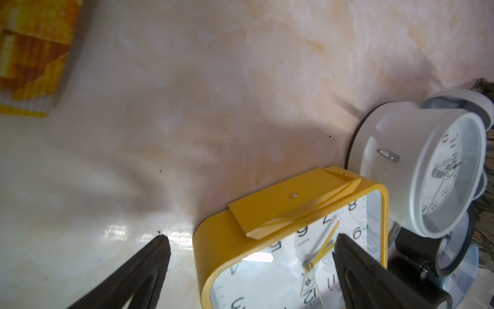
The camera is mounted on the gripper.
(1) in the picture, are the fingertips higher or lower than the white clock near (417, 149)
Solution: Lower.
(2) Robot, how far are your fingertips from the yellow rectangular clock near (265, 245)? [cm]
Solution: 0.9
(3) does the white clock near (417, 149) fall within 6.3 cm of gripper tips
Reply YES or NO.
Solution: NO.
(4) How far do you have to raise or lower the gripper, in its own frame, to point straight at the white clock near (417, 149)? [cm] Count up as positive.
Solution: 2.9
